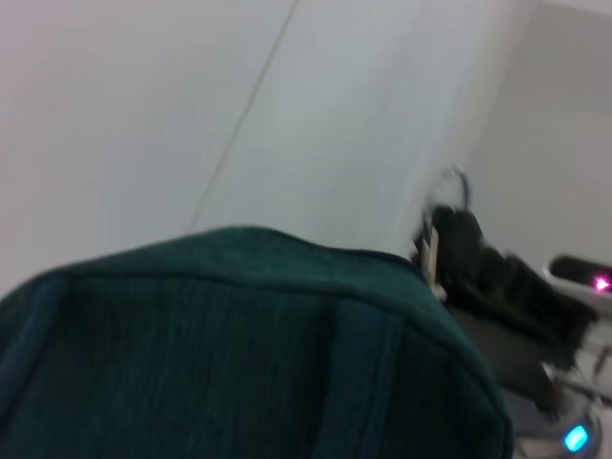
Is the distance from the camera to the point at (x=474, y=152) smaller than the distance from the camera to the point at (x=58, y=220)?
no
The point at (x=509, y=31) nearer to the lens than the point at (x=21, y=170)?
no
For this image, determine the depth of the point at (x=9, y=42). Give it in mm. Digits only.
439
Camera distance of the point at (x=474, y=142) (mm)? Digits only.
1572
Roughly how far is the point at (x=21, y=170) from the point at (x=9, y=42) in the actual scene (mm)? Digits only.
96
